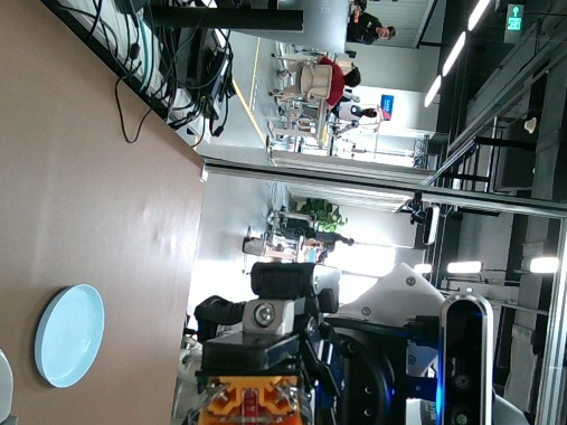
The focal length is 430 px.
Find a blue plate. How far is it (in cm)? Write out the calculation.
Pixel: (69, 331)
Edge pixels: (52, 385), (85, 285)
Span in pixels = √((85 − 52)² + (385 − 285)²) = 105 px
Real span ≈ 18.1 cm
Depth = focal length × real span ÷ span in pixels = 430 × 18.1 ÷ 105 = 74.1 cm
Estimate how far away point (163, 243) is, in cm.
117.3
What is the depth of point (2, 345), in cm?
62.2
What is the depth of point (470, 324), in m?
0.23
